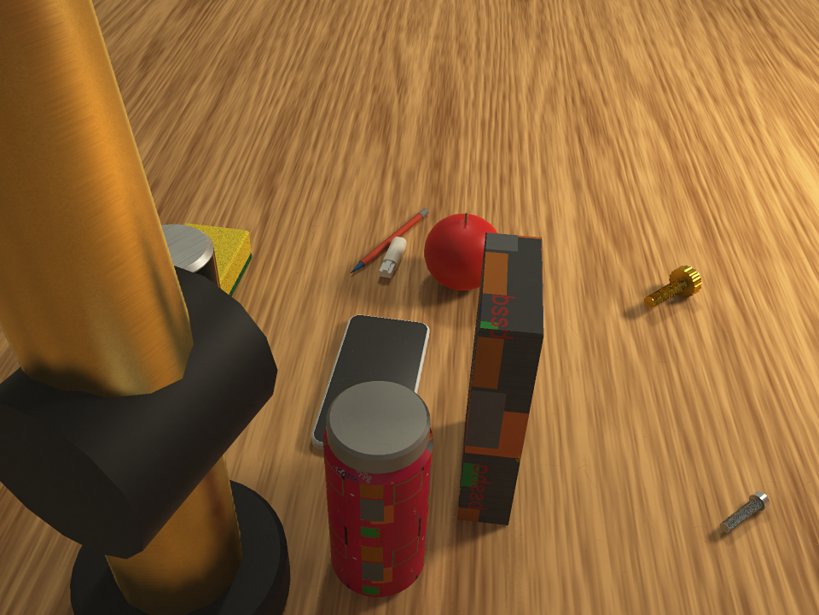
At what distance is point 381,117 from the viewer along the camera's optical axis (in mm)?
989

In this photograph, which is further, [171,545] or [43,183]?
[171,545]

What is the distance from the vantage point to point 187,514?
1.323 feet

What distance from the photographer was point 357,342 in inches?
26.37

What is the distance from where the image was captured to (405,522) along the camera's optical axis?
453 millimetres

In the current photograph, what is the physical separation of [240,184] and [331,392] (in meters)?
0.337

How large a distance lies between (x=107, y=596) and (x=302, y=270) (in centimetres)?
36.4

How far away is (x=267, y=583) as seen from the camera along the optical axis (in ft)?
1.548

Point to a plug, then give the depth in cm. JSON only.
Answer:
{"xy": [392, 257], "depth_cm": 75.2}

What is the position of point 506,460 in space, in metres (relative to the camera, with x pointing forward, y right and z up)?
(0.501, 0.061, -0.097)

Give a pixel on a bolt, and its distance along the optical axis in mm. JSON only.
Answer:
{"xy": [746, 511], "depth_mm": 549}

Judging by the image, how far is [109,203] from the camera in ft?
0.979

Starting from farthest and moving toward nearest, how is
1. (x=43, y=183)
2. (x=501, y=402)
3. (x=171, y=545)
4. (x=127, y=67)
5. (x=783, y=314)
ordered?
1. (x=127, y=67)
2. (x=783, y=314)
3. (x=501, y=402)
4. (x=171, y=545)
5. (x=43, y=183)

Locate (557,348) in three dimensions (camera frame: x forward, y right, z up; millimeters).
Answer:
(683, 128, -35)

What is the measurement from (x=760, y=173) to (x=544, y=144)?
0.814ft

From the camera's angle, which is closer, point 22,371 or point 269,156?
point 22,371

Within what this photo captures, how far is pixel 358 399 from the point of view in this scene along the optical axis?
0.442m

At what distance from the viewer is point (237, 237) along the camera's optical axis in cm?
73.6

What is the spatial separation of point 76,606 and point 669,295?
20.94 inches
